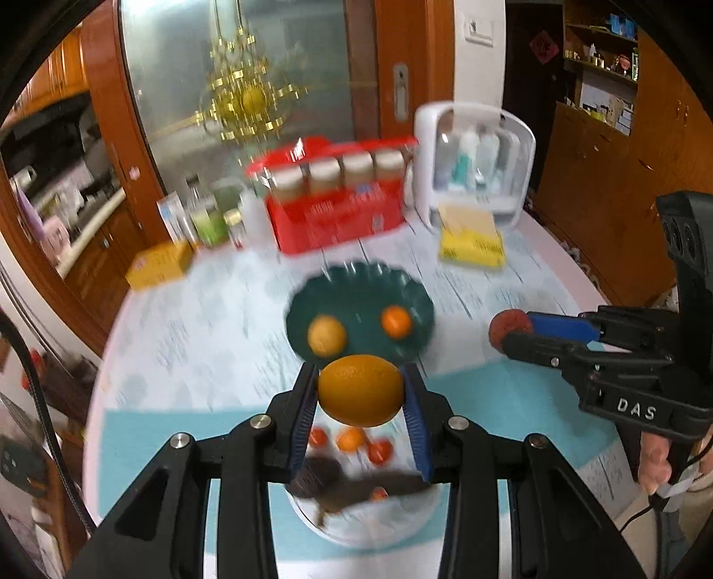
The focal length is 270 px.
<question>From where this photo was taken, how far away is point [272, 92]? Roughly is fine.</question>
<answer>~47 cm</answer>
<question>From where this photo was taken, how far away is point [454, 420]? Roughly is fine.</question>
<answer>~8 cm</answer>
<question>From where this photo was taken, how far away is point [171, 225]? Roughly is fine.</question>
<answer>~59 cm</answer>
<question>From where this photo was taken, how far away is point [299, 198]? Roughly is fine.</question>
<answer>~46 cm</answer>
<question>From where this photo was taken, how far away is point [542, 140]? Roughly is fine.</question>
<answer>~152 cm</answer>
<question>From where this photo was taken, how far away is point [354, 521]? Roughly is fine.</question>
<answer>~26 cm</answer>
